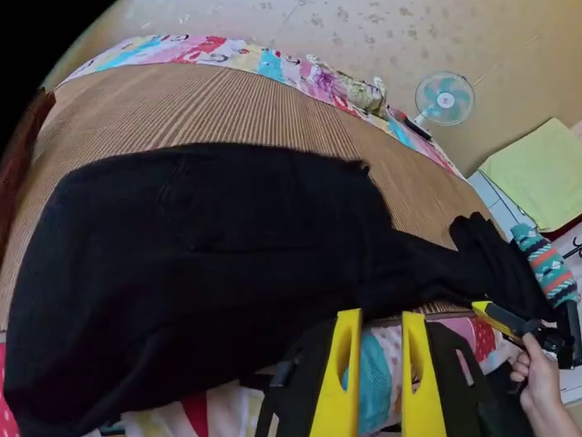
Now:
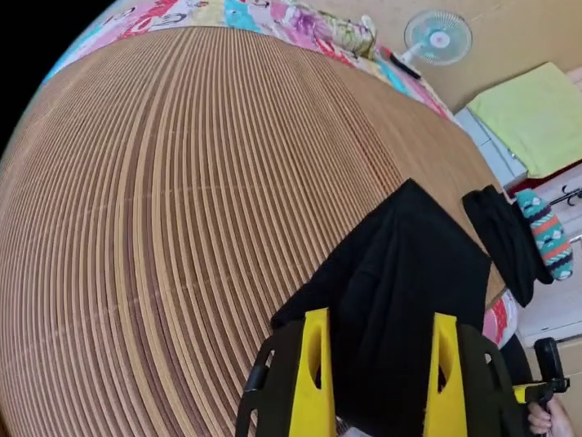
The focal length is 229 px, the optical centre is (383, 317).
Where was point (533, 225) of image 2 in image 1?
[530, 258]
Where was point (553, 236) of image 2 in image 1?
[553, 266]
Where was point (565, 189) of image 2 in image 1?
[575, 241]
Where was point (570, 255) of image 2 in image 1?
[573, 287]
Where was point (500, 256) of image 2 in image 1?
[489, 283]
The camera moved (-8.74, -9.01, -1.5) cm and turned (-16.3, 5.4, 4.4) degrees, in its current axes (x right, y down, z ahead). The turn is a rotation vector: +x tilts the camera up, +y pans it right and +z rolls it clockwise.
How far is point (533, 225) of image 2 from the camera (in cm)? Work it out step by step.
In image 1: (530, 258)
Lens distortion: too large to triangulate
Depth by eye ≈ 58.4 cm
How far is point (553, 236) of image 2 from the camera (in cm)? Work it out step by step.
In image 1: (553, 266)
Lens distortion: too large to triangulate
Depth by eye ≈ 56.7 cm
